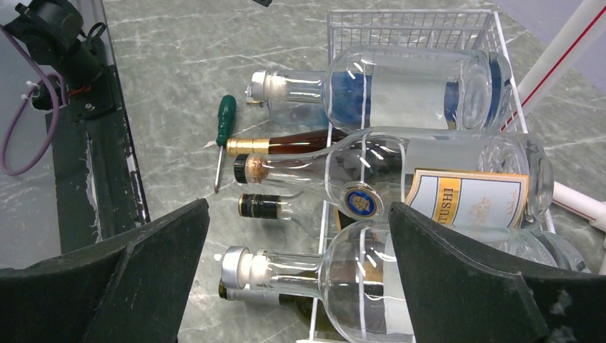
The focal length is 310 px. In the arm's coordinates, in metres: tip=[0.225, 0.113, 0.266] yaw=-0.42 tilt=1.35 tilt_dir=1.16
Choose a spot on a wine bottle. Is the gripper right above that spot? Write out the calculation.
Wine bottle: pixel (470, 176)
Going straight down, the gripper lands at: (310, 256)
Error right in the image: about 0.121 m
Error up in the image: about 0.048 m
Image right, in the arm's axes = (cos(yaw), sin(yaw)) = (cos(-0.42), sin(-0.42)) = (0.913, -0.408)
Image up, in the arm's axes = (-sin(yaw), cos(yaw)) = (0.408, 0.913)
Move = error right * image right + error up * image up = 0.121 * (0.913, -0.408) + 0.048 * (0.408, 0.913) = (0.130, -0.006) m
Goal = tip + move = (0.225, 0.113) + (0.130, -0.006) = (0.355, 0.107) m
Length of the move = sqrt(0.130^2 + (-0.006)^2) = 0.130 m
Lined up (within 0.02 m)? 0.130 >= 0.02, so no
